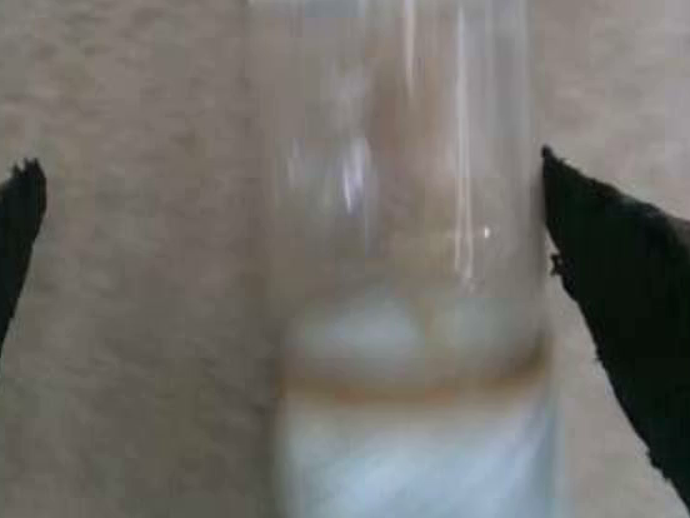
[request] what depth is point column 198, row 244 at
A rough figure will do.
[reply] 0.13 m
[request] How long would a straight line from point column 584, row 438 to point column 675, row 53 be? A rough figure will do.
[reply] 0.08 m
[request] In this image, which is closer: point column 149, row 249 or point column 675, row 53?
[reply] Point column 149, row 249
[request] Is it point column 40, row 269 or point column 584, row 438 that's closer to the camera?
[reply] Point column 40, row 269
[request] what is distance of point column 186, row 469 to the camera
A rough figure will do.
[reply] 0.12 m
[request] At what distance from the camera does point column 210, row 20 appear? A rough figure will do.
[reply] 0.13 m
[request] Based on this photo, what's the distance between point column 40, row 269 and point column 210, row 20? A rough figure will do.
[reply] 0.05 m
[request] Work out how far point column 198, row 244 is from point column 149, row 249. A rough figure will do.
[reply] 0.01 m
